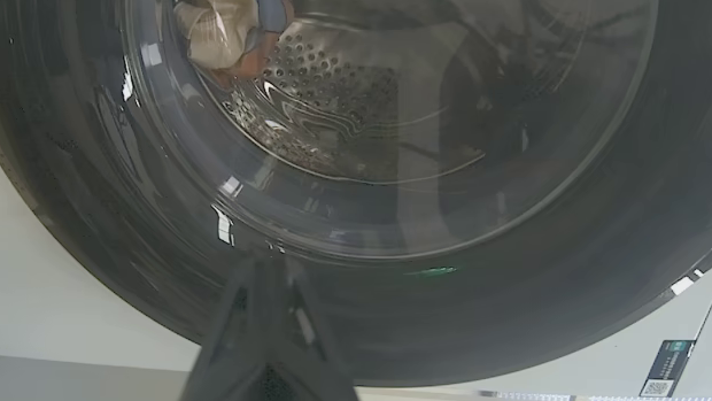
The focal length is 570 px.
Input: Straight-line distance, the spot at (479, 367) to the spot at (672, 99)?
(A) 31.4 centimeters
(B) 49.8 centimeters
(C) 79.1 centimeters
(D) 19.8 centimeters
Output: D
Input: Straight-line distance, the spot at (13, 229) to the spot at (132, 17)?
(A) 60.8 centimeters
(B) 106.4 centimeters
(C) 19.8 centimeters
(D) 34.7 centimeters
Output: C
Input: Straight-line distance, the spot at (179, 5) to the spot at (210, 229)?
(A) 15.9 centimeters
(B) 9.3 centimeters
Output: A
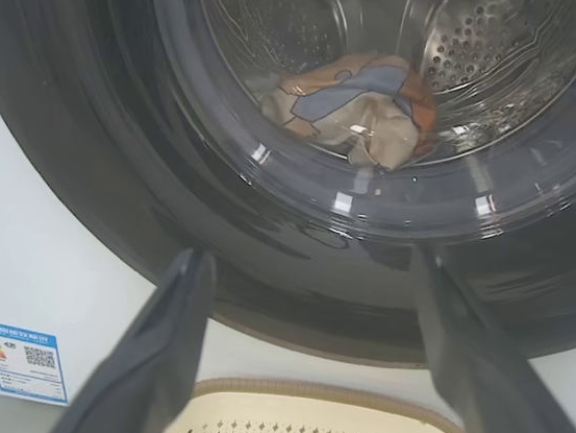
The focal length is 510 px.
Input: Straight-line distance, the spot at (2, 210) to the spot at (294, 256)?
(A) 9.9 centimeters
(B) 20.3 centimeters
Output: B
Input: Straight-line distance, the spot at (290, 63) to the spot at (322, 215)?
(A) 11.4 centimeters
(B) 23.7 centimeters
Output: A
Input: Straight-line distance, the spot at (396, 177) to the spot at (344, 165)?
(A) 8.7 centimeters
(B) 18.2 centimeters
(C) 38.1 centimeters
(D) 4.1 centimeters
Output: D
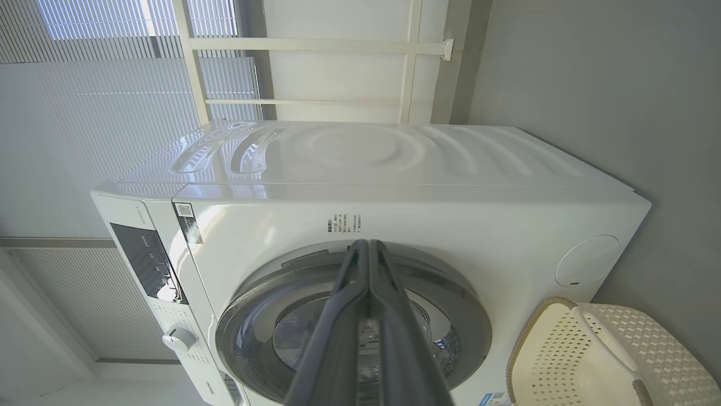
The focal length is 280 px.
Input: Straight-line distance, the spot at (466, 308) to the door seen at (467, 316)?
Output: 1.9 centimeters
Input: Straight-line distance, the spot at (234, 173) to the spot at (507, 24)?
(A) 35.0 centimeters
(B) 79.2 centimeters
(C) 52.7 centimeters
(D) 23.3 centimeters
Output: B
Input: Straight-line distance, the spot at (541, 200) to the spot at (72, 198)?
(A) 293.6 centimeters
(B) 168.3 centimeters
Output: B
